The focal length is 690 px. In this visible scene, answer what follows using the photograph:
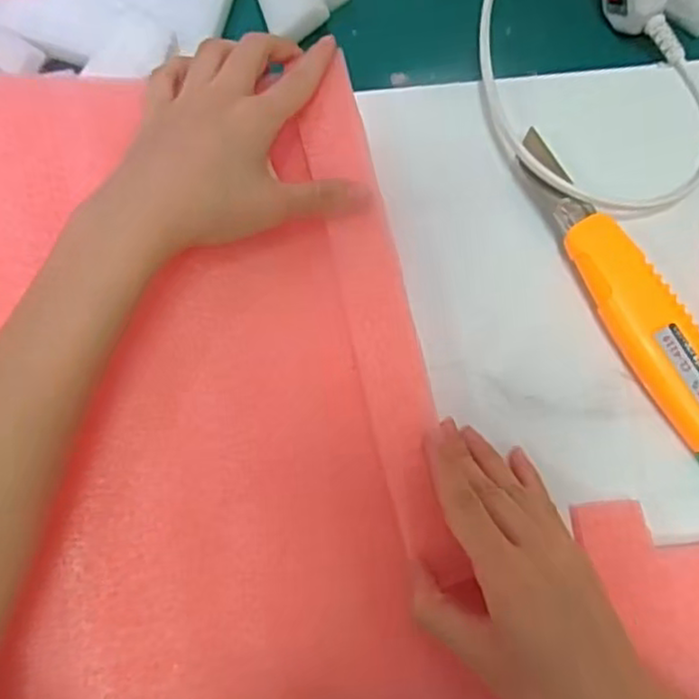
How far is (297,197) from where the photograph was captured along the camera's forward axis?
319 millimetres

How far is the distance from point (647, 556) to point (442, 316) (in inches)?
5.78

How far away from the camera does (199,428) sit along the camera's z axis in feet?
1.03

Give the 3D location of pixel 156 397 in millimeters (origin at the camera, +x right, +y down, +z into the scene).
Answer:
(-88, 23, 318)

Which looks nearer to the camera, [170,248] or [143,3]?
[170,248]

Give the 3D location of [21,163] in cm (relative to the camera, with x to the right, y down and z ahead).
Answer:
(-14.8, -8.3, 32.5)

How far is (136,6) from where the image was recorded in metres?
0.38

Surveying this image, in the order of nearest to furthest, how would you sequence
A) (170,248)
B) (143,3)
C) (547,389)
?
1. (170,248)
2. (547,389)
3. (143,3)

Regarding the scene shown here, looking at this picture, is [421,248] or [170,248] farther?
[421,248]

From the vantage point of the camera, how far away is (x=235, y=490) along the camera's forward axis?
30.9 cm

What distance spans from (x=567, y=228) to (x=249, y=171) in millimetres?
155

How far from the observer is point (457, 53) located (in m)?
0.40

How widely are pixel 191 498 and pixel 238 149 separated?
0.15 meters

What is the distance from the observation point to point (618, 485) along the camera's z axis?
321 millimetres

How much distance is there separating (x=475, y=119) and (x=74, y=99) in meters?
0.20

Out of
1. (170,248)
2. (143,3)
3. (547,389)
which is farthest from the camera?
(143,3)

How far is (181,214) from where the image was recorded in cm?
28.9

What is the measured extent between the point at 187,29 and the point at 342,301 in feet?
0.56

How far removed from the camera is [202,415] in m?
0.32

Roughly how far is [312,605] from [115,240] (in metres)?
0.17

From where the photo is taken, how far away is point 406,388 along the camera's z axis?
0.32 metres

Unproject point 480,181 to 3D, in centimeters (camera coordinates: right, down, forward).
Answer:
(6.9, -8.6, 37.0)

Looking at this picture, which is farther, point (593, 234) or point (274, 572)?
point (593, 234)
